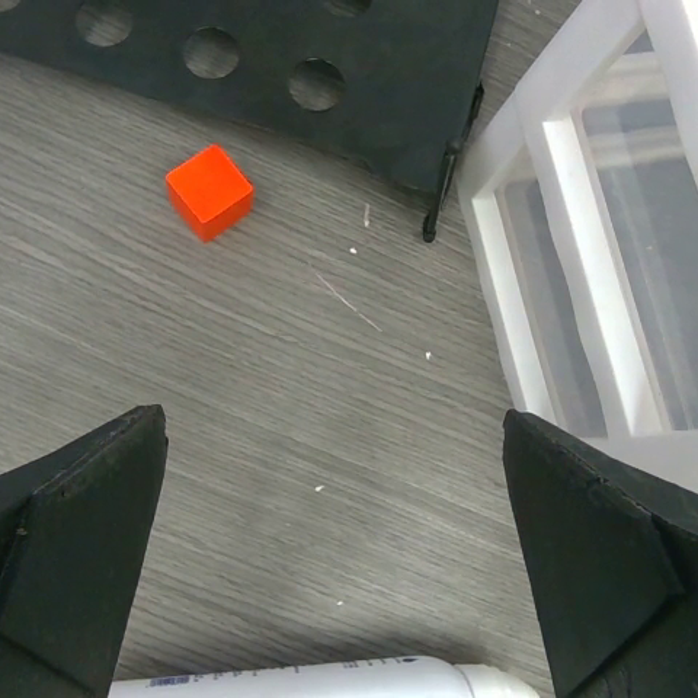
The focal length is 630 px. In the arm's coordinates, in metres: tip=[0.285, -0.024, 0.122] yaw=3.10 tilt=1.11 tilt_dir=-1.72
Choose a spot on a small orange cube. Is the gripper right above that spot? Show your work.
Small orange cube: at (208, 185)
Going straight down, the gripper lands at: (282, 456)
Offset right in the image ≈ -0.033 m
Offset up in the image ≈ 0.101 m
Image right, in the arm's axes = (cos(yaw), sin(yaw)) = (cos(3.10), sin(3.10)) = (-0.999, 0.042)
Image up, in the arm's axes = (-sin(yaw), cos(yaw)) = (-0.042, -0.999)
Move = offset right × image right + offset up × image up = -0.033 × (-0.999, 0.042) + 0.101 × (-0.042, -0.999) = (0.029, -0.102) m
New position = tip + move = (0.285, -0.024) + (0.029, -0.102) = (0.314, -0.126) m
Length of the move = √(0.029² + (-0.102)²) = 0.106 m
Lined up (within 0.02 m)? 0.106 ≥ 0.02, so no
